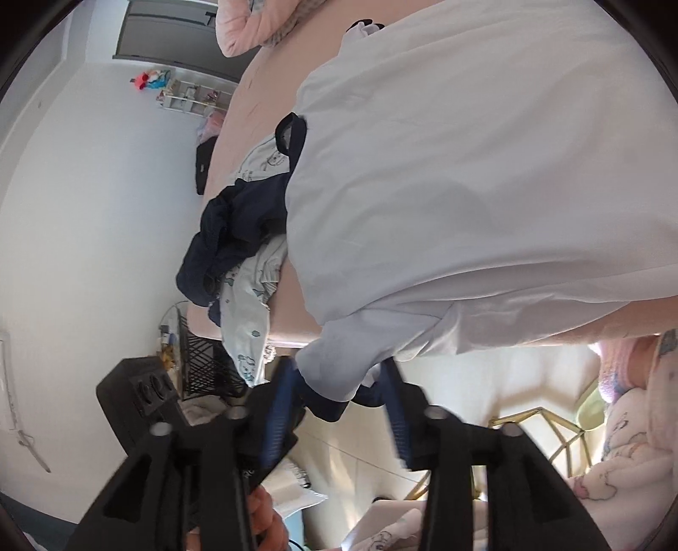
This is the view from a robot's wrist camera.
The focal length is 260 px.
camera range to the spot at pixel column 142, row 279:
155.8 centimetres
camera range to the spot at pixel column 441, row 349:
13.5 centimetres
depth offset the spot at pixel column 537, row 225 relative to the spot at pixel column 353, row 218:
-7.8 centimetres
